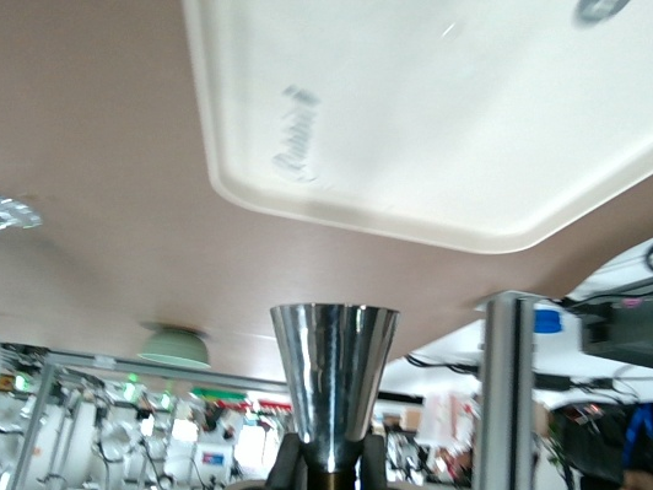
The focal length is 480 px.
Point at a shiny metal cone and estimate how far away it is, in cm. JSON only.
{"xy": [335, 346], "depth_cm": 13.4}
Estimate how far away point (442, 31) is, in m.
0.182
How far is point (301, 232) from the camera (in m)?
0.386
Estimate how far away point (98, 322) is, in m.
0.921
